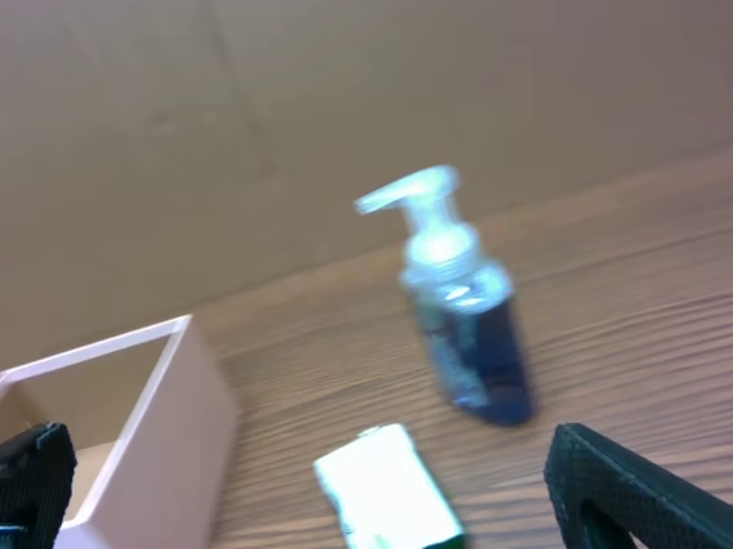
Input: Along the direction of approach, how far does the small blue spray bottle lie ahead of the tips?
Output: roughly 0.190 meters
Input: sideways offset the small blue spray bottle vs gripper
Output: right: 0.087 meters
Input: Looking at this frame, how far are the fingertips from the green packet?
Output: roughly 0.205 meters
